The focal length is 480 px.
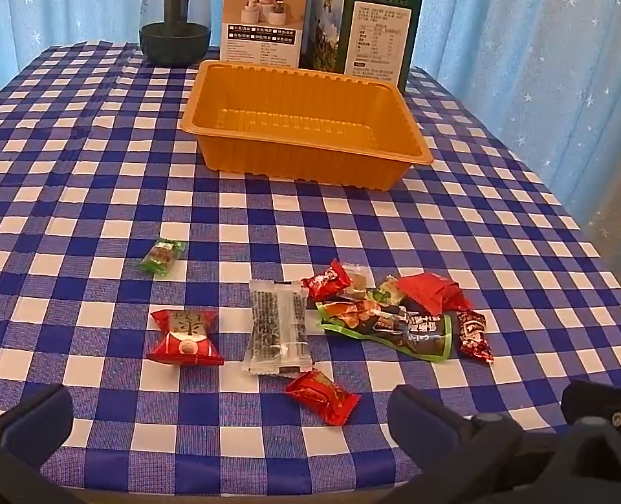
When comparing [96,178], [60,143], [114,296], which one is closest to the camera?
[114,296]

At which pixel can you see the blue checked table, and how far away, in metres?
(128, 173), 0.515 metres

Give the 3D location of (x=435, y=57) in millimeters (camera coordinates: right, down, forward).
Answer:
(295, -438, 1015)

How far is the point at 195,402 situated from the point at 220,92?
461 mm

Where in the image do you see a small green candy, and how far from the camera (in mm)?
[163, 257], 403 mm

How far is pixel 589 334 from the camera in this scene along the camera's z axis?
1.452 ft

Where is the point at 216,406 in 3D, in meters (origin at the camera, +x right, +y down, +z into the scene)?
(-0.063, 0.107, 0.318)

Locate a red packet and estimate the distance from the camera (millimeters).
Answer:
(187, 339), 321 millimeters

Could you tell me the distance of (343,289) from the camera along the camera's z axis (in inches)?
16.27

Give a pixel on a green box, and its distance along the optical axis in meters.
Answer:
(364, 24), 0.682 meters

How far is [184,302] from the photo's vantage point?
38.8cm

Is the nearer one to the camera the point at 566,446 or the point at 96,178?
the point at 566,446

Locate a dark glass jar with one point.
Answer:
(174,19)

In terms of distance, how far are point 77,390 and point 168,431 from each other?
0.243 ft

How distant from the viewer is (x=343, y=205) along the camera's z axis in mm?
533

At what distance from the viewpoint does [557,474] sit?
6.9 centimetres

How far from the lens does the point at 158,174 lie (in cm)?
52.2

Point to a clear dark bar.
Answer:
(278, 326)

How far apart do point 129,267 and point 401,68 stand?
556 mm

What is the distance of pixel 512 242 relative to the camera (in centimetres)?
54.2

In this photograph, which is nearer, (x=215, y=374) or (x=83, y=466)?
(x=83, y=466)

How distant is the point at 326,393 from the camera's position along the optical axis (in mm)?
326

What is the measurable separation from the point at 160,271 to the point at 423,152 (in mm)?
316
